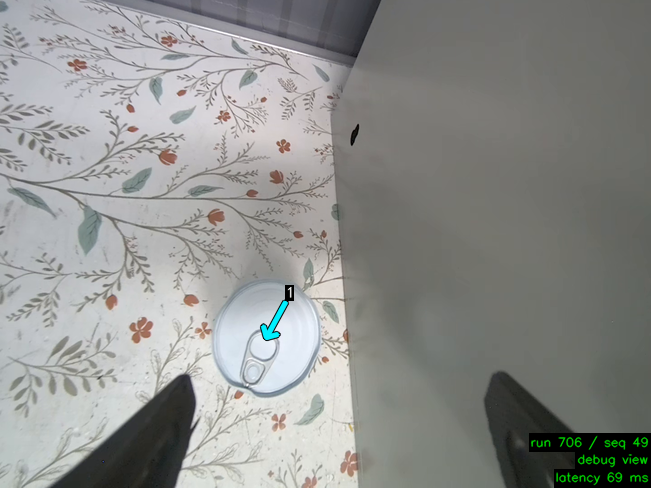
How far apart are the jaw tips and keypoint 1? ~13.3 cm
